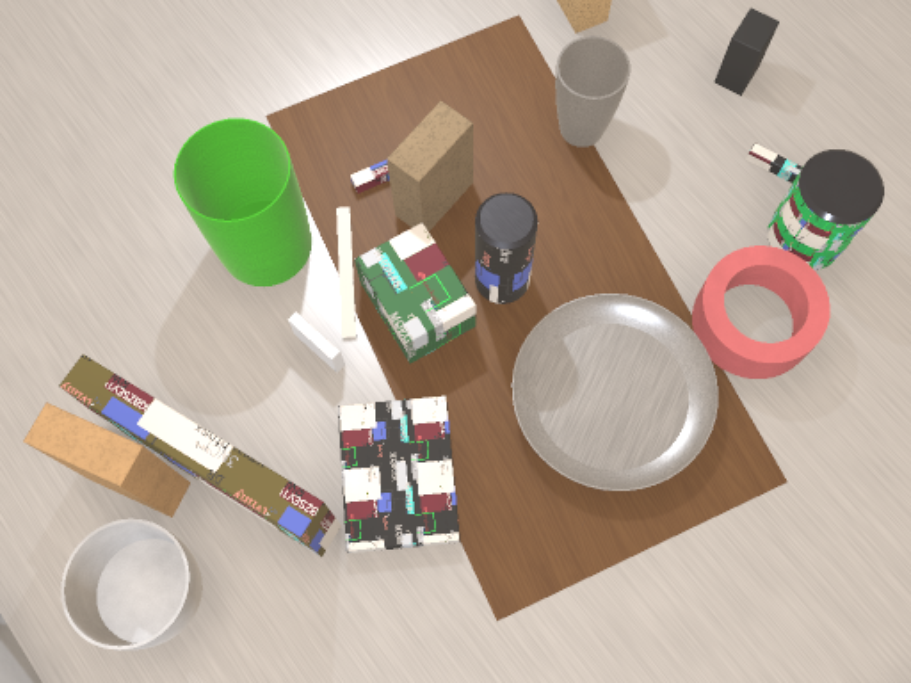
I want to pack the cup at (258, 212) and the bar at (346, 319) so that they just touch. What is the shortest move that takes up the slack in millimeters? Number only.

25

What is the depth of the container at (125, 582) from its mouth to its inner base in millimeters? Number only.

62

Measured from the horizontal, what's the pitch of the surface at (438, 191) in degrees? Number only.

90

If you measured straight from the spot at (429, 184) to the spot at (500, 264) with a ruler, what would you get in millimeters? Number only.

104

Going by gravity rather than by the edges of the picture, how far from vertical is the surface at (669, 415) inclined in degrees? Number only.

90

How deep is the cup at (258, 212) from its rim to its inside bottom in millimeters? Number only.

144

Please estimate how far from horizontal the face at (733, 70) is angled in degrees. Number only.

90

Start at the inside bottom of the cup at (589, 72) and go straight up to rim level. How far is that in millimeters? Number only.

100

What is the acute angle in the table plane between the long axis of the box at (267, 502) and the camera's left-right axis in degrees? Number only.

31

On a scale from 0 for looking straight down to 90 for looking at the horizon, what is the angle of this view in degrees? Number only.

19

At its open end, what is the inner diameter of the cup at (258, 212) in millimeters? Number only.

95

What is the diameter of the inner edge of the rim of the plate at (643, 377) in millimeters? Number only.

183

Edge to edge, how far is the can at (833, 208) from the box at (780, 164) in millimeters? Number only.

17

